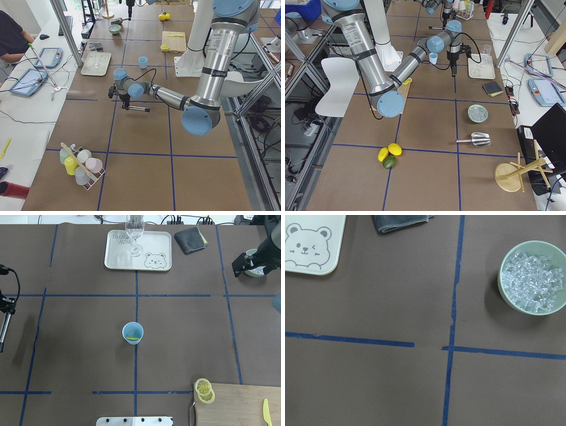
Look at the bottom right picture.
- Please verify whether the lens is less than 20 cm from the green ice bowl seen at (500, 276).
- No
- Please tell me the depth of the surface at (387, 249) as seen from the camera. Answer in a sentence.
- Measured from the camera, the surface at (387, 249) is 41.6 cm away.
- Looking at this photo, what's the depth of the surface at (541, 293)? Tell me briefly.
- The surface at (541, 293) sits 37.4 cm from the camera.
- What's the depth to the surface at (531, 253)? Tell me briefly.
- The depth of the surface at (531, 253) is 38.2 cm.
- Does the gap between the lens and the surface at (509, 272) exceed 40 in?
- No
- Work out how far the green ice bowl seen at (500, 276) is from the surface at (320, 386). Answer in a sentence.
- Going straight from the green ice bowl seen at (500, 276) to the surface at (320, 386) covers 39.1 cm.
